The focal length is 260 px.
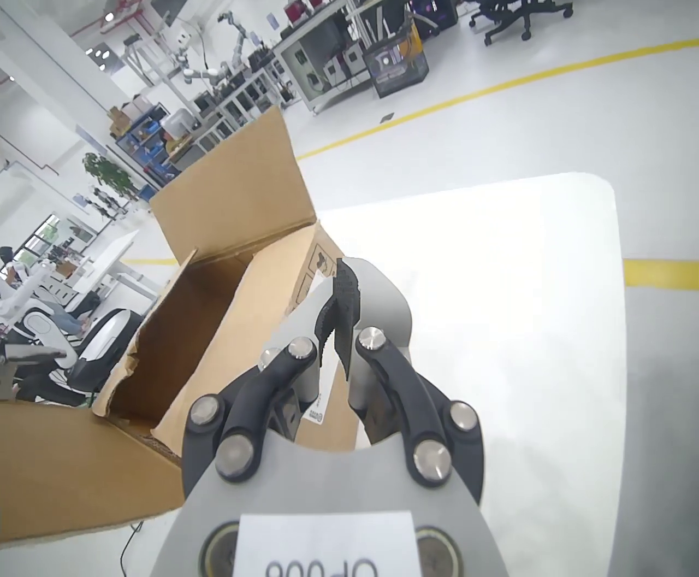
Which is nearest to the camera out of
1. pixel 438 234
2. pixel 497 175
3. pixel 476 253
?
pixel 476 253

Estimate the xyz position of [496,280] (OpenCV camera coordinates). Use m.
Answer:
(0.184, 0.001, 0.296)

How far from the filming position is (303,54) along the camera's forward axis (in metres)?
3.010

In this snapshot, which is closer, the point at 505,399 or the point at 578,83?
the point at 505,399

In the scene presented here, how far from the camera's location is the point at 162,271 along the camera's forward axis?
9.511 ft

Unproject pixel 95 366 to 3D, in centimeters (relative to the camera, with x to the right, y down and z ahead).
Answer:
(-175.3, 63.4, 182.2)

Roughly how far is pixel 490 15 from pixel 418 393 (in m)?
3.144

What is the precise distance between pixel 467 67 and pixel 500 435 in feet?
8.913

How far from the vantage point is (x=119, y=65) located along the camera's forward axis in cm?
419.5

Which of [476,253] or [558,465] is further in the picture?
[476,253]

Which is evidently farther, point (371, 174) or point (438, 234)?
point (371, 174)

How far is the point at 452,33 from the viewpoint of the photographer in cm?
262.6

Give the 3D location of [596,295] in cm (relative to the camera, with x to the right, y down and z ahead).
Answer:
(24.8, 1.5, 23.1)

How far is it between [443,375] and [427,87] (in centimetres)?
264.1

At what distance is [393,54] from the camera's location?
2.206m

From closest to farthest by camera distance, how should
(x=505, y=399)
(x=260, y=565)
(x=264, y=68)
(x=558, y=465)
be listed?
(x=260, y=565), (x=558, y=465), (x=505, y=399), (x=264, y=68)

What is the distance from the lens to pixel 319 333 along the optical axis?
0.096 meters

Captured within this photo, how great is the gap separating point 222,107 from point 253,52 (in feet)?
3.607

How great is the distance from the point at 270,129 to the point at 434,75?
9.025ft

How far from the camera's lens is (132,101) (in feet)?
14.200

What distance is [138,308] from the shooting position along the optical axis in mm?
2547

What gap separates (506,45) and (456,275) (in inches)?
106.31

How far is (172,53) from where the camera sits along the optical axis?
4.186 meters
